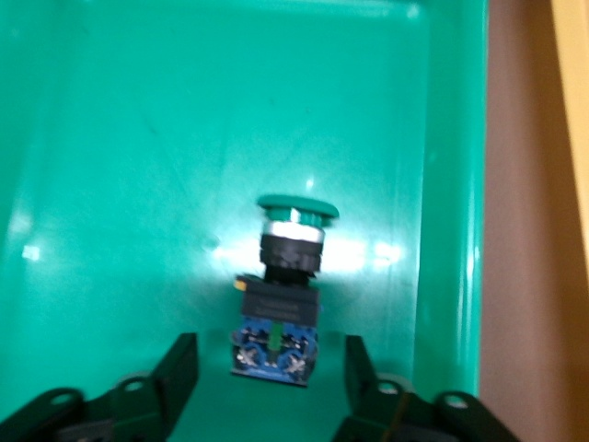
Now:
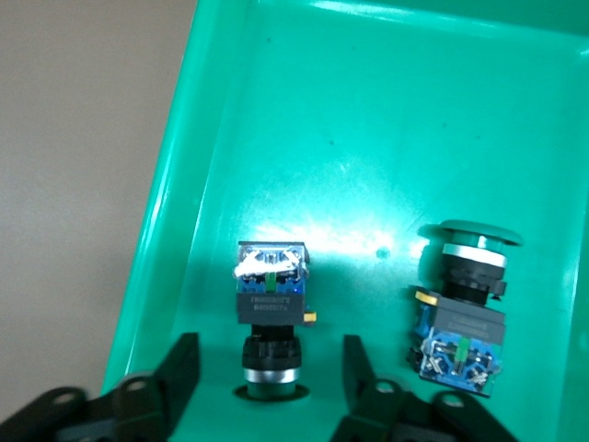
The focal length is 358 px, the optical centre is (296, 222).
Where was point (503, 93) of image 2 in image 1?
[331, 63]
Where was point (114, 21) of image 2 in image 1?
out of view
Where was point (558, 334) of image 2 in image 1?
[404, 310]
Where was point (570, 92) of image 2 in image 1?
[399, 56]
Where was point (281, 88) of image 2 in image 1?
[99, 81]
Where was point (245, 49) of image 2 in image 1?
[59, 43]
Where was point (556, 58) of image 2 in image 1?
[383, 23]
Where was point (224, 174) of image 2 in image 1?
[41, 176]
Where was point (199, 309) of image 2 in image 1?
[19, 324]
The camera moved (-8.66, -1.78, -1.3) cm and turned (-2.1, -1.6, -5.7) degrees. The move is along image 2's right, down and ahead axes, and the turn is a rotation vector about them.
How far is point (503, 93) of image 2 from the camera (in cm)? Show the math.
Match in image 1: (331, 63)
Lens distortion: small
With the camera's turn undone = (331, 63) rotated by (2.1, 1.6, 5.7) degrees = (358, 51)
Parallax in x = 358 − 503 = -145 px
Pixels from centre = 358 − 296 = 62 px
Depth = (focal length × move right − pixels from centre × move ahead) / parallax = (358 × (-8.66) − 62 × (-1.3)) / (-145) = (-3100.28 − (-80.6)) / (-145) = -3019.68 / (-145) = 20.8 cm
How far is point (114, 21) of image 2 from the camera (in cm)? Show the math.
Match in image 1: out of view, so can't triangulate
Estimated depth ≈ 22.0 cm
